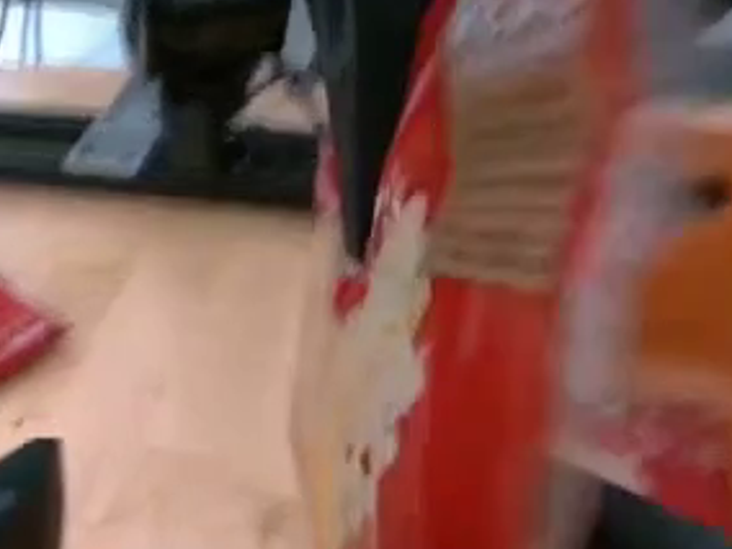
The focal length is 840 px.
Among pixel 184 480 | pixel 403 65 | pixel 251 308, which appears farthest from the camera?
pixel 251 308

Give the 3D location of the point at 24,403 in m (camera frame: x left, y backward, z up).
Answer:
(0.163, -0.375, -0.061)

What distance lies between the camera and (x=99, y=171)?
1.651ft

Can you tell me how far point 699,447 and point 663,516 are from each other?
0.273 metres

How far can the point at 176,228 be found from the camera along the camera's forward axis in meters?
0.491

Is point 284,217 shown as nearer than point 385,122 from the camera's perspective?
No

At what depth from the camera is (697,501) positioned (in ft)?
1.047

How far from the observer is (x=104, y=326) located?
42.0 cm

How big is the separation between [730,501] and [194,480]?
0.663 feet

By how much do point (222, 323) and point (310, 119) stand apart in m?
0.187

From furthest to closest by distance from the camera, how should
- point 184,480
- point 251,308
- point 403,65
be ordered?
point 251,308, point 184,480, point 403,65

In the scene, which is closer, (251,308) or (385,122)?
(385,122)

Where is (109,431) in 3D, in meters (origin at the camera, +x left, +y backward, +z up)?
(0.117, -0.365, -0.072)

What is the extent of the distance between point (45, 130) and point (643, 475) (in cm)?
42.3

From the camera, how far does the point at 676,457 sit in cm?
33.2

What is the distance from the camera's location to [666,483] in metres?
0.323

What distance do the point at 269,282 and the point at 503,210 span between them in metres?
0.375

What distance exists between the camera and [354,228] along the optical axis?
5.92 inches

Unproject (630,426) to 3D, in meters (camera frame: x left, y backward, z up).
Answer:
(-0.099, -0.344, -0.059)

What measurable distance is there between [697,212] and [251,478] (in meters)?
0.210

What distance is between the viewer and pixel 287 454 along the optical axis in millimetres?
363

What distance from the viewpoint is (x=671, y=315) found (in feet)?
1.271
